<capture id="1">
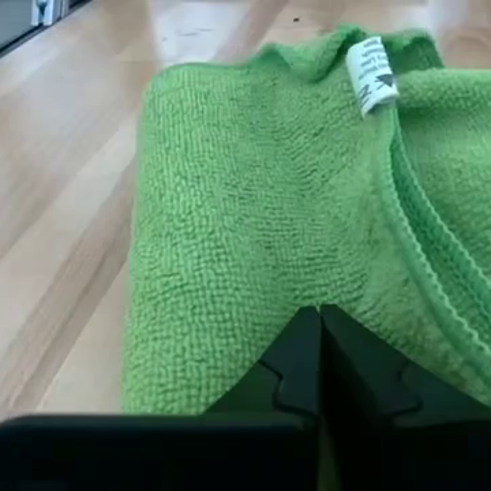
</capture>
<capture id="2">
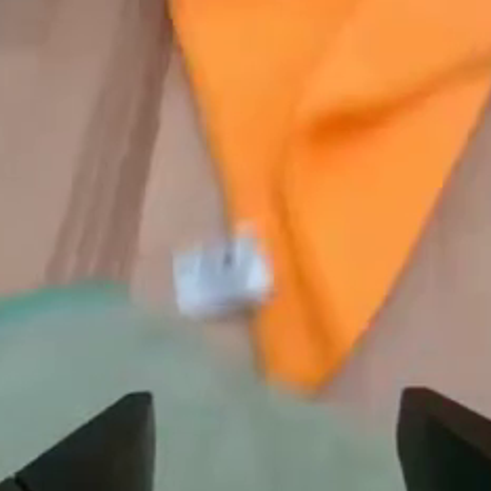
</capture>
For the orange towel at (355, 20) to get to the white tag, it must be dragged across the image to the left.
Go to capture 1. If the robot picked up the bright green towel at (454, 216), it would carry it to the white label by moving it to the left in the frame.
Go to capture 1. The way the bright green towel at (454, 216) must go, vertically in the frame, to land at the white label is up.
